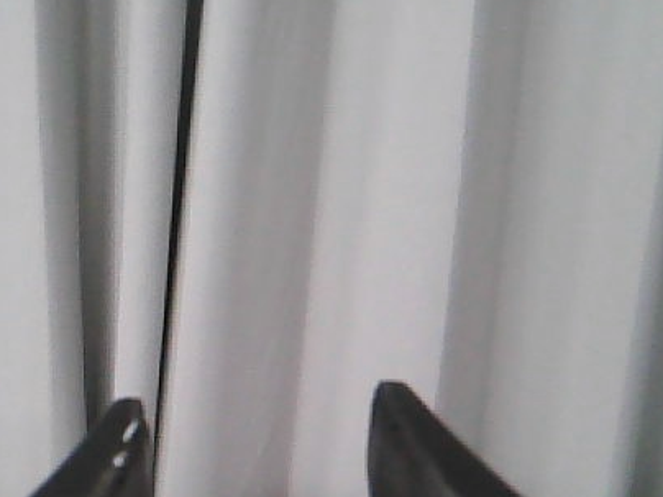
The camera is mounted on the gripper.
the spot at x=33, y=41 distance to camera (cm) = 56
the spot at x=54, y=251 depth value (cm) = 61
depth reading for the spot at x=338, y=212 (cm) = 67
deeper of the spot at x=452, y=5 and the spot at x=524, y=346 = spot at x=524, y=346
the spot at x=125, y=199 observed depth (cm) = 62
